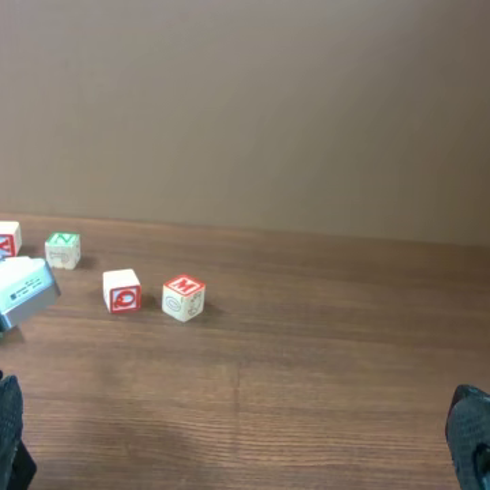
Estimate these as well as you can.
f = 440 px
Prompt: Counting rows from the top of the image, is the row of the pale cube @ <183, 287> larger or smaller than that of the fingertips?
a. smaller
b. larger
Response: a

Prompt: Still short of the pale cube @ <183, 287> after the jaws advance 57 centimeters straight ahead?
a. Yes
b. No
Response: b

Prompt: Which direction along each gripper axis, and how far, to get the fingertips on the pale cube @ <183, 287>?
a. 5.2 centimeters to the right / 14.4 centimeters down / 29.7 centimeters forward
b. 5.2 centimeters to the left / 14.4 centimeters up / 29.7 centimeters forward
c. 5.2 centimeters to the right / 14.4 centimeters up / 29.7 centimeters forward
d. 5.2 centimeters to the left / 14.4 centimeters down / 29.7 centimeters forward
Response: d

